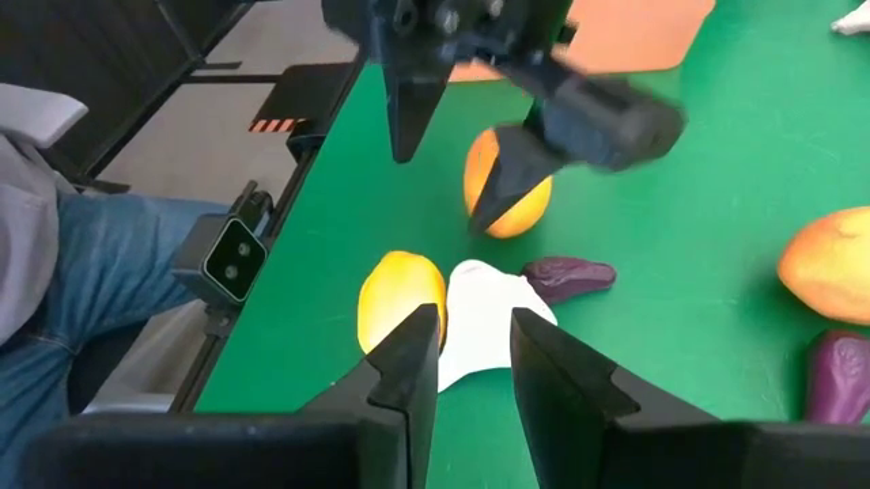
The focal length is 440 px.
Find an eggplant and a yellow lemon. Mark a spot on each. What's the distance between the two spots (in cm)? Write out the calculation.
Eggplant: pixel (563, 277), depth ≈ 24.6 cm
Yellow lemon: pixel (403, 284), depth ≈ 22.5 cm
Difference across the image ≈ 8.8 cm
Depth difference = 24.6 - 22.5 = 2.1 cm
Total distance = √(difference across the image² + depth difference²) = √(8.8² + 2.1²) = 9.0 cm
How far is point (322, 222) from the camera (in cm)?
32.2
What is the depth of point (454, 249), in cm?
29.1
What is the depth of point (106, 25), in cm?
185.1
